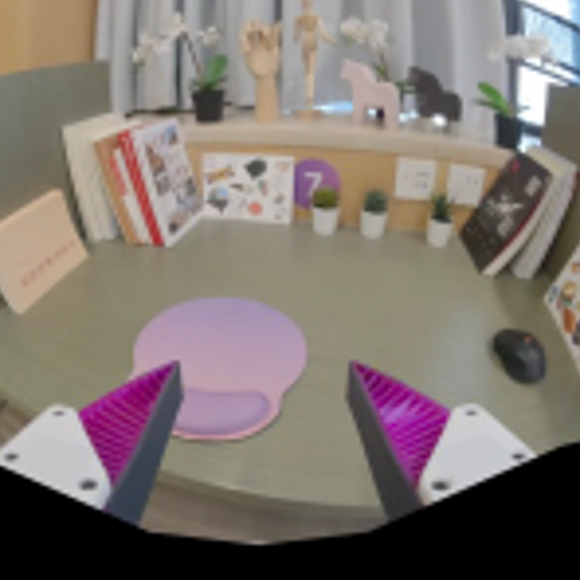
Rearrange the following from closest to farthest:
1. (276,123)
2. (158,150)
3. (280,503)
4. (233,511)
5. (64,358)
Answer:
(280,503) → (64,358) → (158,150) → (276,123) → (233,511)

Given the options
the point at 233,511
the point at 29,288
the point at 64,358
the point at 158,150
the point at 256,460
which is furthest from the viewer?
the point at 233,511

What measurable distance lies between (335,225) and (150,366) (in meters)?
0.48

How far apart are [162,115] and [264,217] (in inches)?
20.99

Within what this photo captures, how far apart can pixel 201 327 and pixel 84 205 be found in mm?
413

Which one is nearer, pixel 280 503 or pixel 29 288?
pixel 280 503

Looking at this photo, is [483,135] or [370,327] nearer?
[370,327]

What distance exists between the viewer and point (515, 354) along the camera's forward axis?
391 mm

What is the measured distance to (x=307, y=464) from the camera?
1.045 feet

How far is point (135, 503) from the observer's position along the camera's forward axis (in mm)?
79

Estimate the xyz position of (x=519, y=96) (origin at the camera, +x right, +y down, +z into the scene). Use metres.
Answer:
(0.883, -0.658, 0.895)

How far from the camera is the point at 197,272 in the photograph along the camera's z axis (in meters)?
0.60

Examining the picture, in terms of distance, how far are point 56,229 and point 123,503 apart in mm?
640

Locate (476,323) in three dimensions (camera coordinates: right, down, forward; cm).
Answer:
(29.6, 6.3, 48.8)

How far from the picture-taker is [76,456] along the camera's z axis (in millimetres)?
75

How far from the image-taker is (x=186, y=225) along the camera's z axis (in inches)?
28.11

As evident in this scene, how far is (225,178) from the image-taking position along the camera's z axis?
0.74 metres

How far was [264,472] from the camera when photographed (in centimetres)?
30.9

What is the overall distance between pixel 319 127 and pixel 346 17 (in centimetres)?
53.1

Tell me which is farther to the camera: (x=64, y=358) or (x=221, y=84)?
(x=221, y=84)

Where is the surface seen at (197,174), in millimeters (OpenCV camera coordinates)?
(-213, -265, 743)

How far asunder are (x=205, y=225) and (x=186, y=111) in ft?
1.51

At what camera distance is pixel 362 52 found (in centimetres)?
85.9
